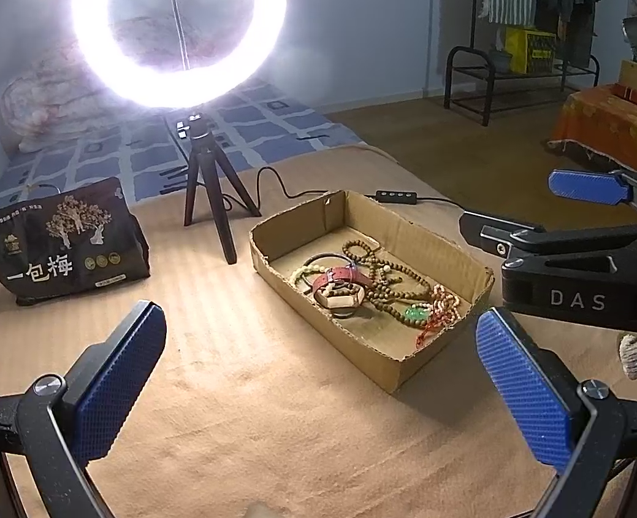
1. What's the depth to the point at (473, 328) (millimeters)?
Close to 407 millimeters.
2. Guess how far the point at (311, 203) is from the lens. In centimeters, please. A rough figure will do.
I'd say 51 centimeters.
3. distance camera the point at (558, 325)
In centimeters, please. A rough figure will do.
Approximately 39 centimeters.
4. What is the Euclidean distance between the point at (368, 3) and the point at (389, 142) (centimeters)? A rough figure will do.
About 80 centimeters.
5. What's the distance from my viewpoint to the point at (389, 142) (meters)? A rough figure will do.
Close to 1.62 meters.
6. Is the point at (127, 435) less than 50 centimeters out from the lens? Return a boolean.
true
